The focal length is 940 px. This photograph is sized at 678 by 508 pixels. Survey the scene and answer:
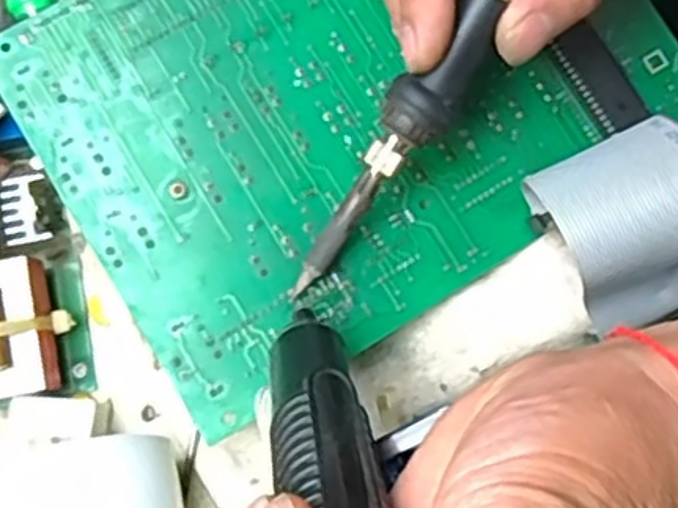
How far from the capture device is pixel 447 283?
328 mm

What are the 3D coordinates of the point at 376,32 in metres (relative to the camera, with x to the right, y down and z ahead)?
(0.014, -0.080, 0.336)

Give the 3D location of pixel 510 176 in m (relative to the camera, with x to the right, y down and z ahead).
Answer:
(0.061, -0.028, 0.333)

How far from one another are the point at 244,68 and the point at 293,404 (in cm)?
13.3

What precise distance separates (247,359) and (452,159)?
0.100 meters

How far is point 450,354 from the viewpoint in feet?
1.084

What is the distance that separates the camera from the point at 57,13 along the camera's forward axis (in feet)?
1.076

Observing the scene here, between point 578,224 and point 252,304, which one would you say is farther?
point 252,304

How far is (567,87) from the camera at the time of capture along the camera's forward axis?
13.26 inches

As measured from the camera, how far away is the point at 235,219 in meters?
0.326

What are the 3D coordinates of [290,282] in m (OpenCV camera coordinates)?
(-0.017, 0.009, 0.323)

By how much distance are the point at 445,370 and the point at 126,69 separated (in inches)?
6.04

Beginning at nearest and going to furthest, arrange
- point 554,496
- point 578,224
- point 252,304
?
point 554,496, point 578,224, point 252,304

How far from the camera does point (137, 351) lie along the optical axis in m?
0.358

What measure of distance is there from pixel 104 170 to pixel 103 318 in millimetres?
65

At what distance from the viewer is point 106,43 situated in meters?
0.329

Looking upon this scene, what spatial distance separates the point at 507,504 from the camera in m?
0.170

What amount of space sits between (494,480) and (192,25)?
215mm

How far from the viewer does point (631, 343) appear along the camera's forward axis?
220mm

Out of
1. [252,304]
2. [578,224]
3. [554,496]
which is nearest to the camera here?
[554,496]

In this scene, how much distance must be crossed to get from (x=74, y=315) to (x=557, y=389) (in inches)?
8.65

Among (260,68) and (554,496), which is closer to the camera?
(554,496)
